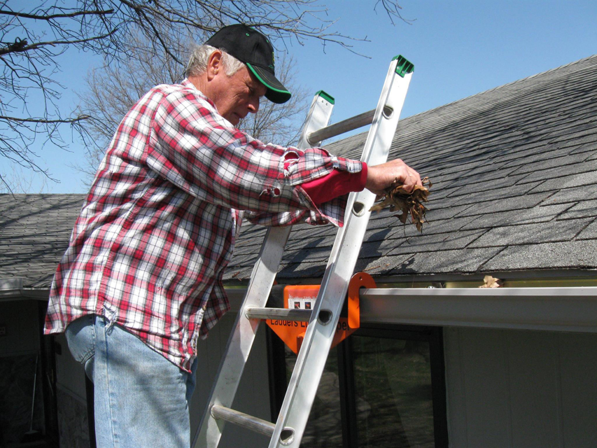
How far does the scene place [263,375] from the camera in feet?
14.6

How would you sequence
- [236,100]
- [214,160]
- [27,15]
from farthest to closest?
[27,15], [236,100], [214,160]

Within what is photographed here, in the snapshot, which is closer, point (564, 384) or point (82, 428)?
point (564, 384)

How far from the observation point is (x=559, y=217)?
2162mm

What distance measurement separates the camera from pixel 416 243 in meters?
2.58

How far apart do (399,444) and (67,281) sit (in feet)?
7.68

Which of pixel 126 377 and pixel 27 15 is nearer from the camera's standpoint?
pixel 126 377

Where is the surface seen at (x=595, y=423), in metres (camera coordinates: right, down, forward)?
(1.23, 0.83, 2.26)

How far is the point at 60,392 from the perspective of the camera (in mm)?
9211

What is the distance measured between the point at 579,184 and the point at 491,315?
3.36ft

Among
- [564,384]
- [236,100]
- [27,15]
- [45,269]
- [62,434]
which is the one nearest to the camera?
[236,100]

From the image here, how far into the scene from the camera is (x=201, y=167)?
5.30 ft

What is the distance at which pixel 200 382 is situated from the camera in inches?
217

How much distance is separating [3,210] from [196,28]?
7.90m

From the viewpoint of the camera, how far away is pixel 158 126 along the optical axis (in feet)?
5.52

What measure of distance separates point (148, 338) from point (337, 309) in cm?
68

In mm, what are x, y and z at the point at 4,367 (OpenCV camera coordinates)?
(-5192, 2542, 9609)

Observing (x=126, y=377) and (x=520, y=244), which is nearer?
(x=126, y=377)

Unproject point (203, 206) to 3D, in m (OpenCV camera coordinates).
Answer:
(-0.33, -0.06, 1.85)

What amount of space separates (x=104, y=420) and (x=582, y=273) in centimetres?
155

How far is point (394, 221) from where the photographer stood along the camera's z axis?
314cm

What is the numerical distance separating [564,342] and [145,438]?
178 centimetres

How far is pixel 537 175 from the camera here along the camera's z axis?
2848mm
